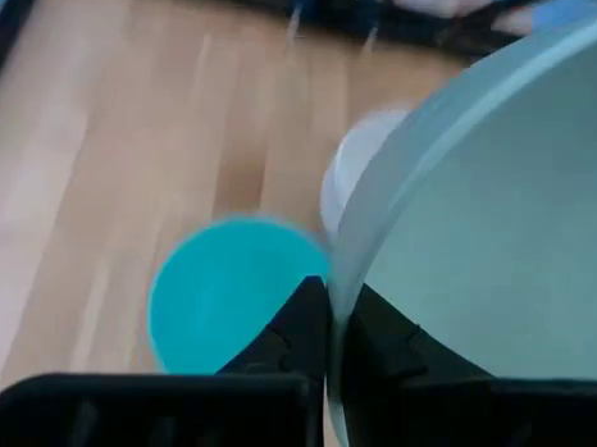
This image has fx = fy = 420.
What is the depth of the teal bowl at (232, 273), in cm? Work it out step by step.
True size ≈ 14.2 cm
Edges: (152, 348), (291, 228)
Apparent size = √((291 − 152)² + (348 − 228)²) = 184 px
Distance = focal length × true size / apparent size = 420 × 14.2 / 184 = 32.4 cm
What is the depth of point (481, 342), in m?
0.135
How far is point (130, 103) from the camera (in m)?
0.452
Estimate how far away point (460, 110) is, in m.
0.074
